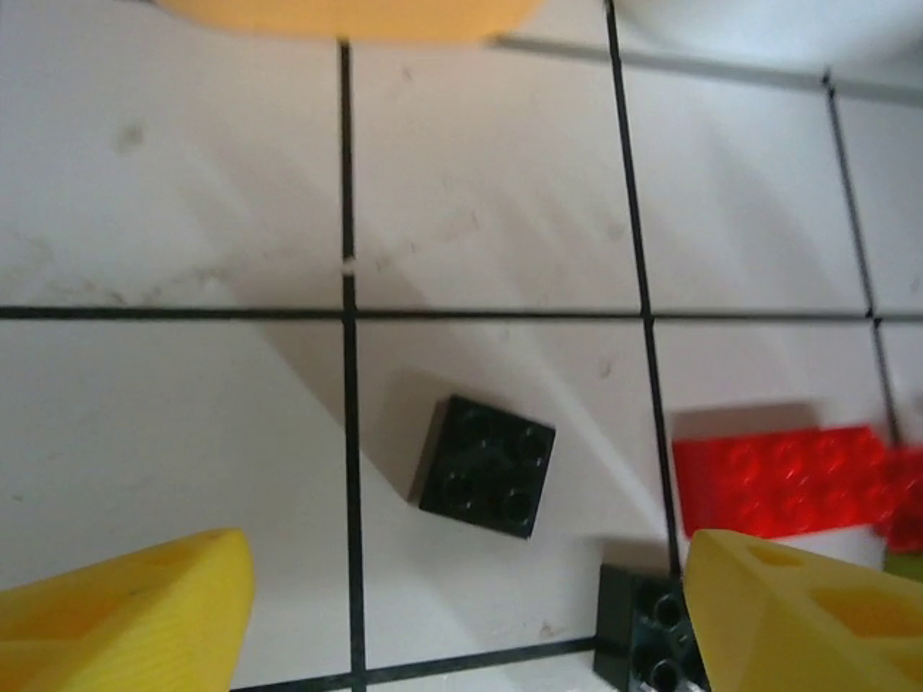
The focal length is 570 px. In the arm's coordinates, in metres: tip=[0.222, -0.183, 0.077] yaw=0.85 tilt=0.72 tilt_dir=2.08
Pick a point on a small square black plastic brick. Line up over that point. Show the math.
Small square black plastic brick: pixel (488, 466)
Going straight down, the gripper lands at: (394, 520)
Gap right in the picture ≈ 0.021 m
Gap up in the picture ≈ 0.016 m
Picture right, in the arm's axes = (cos(yaw), sin(yaw)) = (cos(0.85), sin(0.85)) = (0.660, 0.751)
Picture up, in the arm's axes = (-sin(yaw), cos(yaw)) = (-0.751, 0.660)
Move = gap right × picture right + gap up × picture up = 0.021 × (0.660, 0.751) + 0.016 × (-0.751, 0.660) = (0.002, 0.026) m
New position = tip + move = (0.222, -0.183) + (0.002, 0.026) = (0.224, -0.157) m
Length of the move = √(0.002² + 0.026²) = 0.026 m
Lined up to begin with (within 0.02 m)? 0.026 ≥ 0.02, so no
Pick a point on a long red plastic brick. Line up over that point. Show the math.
Long red plastic brick: pixel (785, 475)
Going straight down, the gripper lands at: (394, 520)
Gap right in the picture ≈ 0.114 m
Gap up in the picture ≈ 0.012 m
Picture right, in the arm's axes = (cos(yaw), sin(yaw)) = (cos(0.85), sin(0.85)) = (0.660, 0.751)
Picture up, in the arm's axes = (-sin(yaw), cos(yaw)) = (-0.751, 0.660)
Move = gap right × picture right + gap up × picture up = 0.114 × (0.660, 0.751) + 0.012 × (-0.751, 0.660) = (0.066, 0.094) m
New position = tip + move = (0.222, -0.183) + (0.066, 0.094) = (0.288, -0.089) m
Length of the move = √(0.066² + 0.094²) = 0.115 m
Lined up to begin with (within 0.02 m)? 0.115 ≥ 0.02, so no
